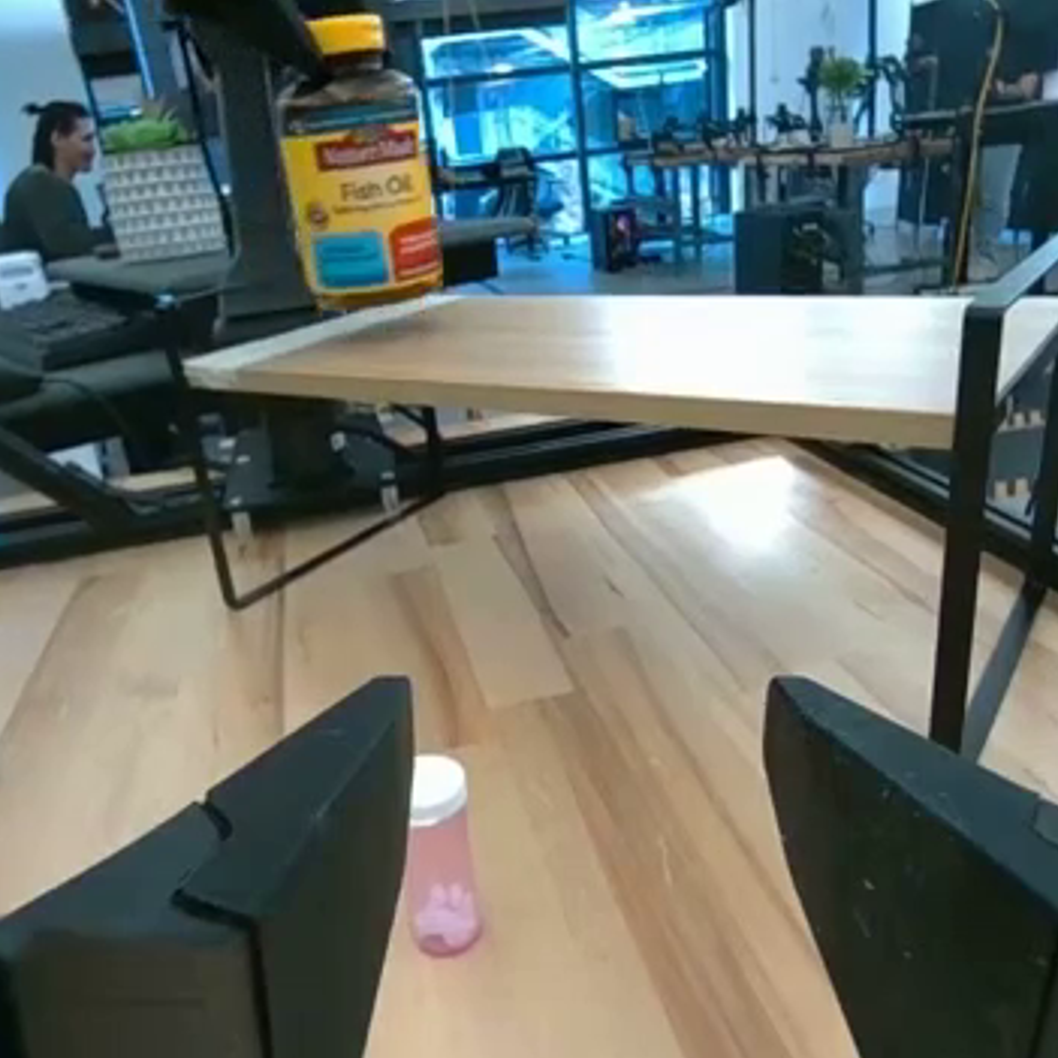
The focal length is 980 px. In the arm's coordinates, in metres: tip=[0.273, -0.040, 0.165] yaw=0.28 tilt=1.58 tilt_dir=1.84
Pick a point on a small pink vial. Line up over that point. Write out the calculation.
Small pink vial: at (432, 857)
Going straight down, the gripper lands: below the picture
Gap right in the picture ≈ -0.048 m
Gap up in the picture ≈ 0.152 m
Picture right, in the arm's axes = (cos(yaw), sin(yaw)) = (cos(0.28), sin(0.28)) = (0.961, 0.276)
Picture up, in the arm's axes = (-sin(yaw), cos(yaw)) = (-0.276, 0.961)
Move = gap right × picture right + gap up × picture up = -0.048 × (0.961, 0.276) + 0.152 × (-0.276, 0.961) = (-0.088, 0.133) m
Target = tip + move = (0.273, -0.040) + (-0.088, 0.133) = (0.185, 0.093) m
Length of the move = √((-0.088)² + 0.133²) = 0.159 m
Already lined up (within 0.02 m)? 0.159 ≥ 0.02, so no
